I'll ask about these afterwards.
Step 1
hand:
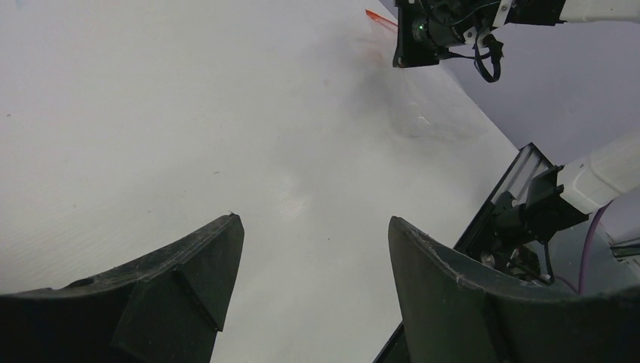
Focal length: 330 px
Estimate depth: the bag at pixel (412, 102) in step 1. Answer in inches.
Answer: 25.7 inches
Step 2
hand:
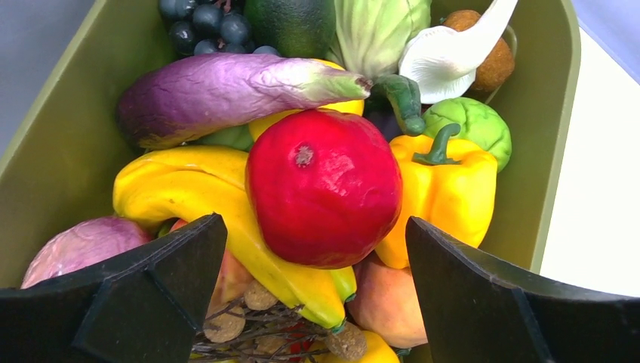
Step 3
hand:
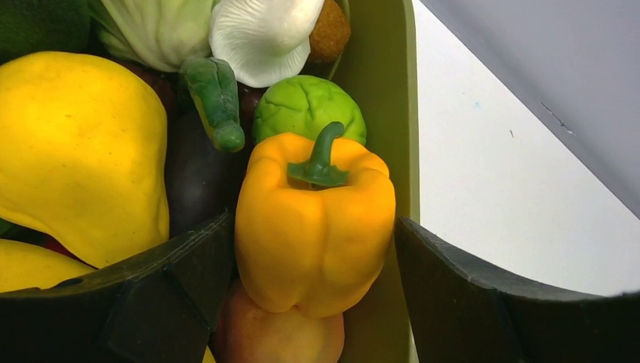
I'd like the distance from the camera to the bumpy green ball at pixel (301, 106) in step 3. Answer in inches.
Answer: 6.8 inches
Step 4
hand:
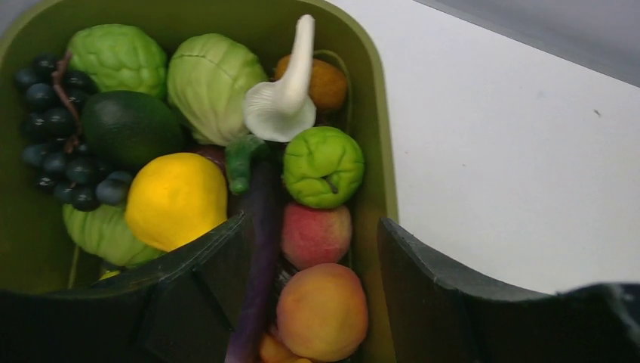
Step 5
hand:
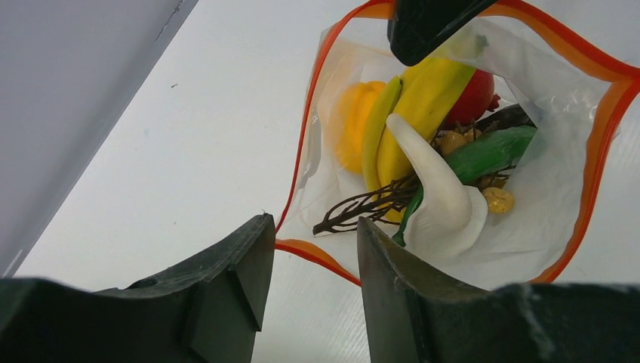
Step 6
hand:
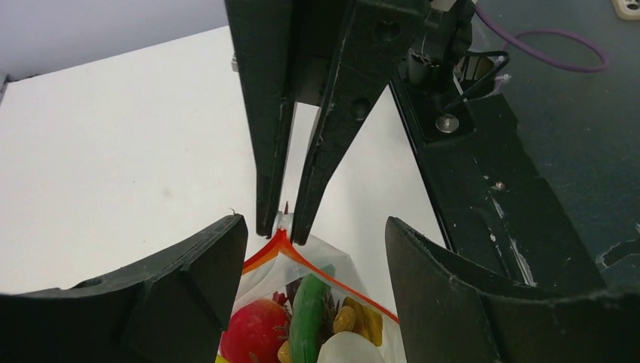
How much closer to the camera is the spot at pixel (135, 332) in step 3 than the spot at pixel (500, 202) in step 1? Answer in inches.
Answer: 21.2 inches
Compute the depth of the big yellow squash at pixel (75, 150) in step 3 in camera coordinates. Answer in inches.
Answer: 4.3 inches
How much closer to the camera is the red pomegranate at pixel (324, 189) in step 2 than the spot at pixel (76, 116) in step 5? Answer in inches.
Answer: 16.2 inches
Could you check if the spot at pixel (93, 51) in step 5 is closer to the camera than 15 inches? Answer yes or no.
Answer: no
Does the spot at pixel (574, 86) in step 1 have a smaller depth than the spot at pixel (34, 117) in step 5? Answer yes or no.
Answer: no
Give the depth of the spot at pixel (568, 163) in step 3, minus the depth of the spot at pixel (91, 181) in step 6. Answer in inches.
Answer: 3.4 inches
